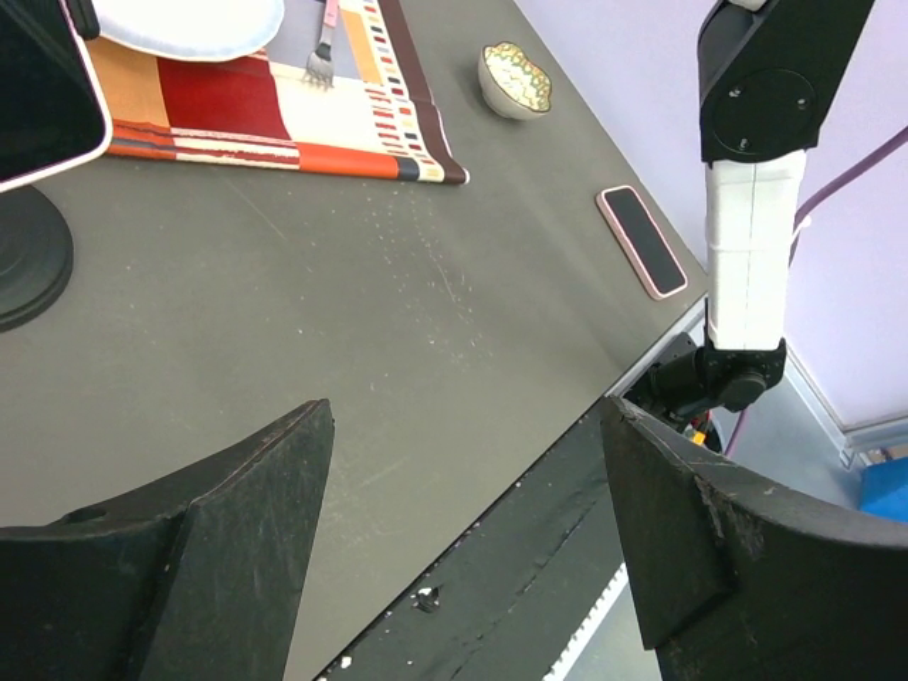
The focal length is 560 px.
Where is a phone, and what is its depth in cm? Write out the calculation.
Pixel: (650, 256)
Opposite edges: (612, 189), (672, 295)
Size in pixels = sqrt((672 - 612)^2 + (295 - 189)^2) = 122 px
True size: about 15.3 cm
Depth = focal length * true size / size in pixels = 560 * 15.3 / 122 = 70.2 cm
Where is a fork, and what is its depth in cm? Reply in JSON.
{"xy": [319, 70], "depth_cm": 51.4}
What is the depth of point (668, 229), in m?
0.75
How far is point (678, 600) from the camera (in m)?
0.09
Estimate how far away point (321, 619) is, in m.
0.34
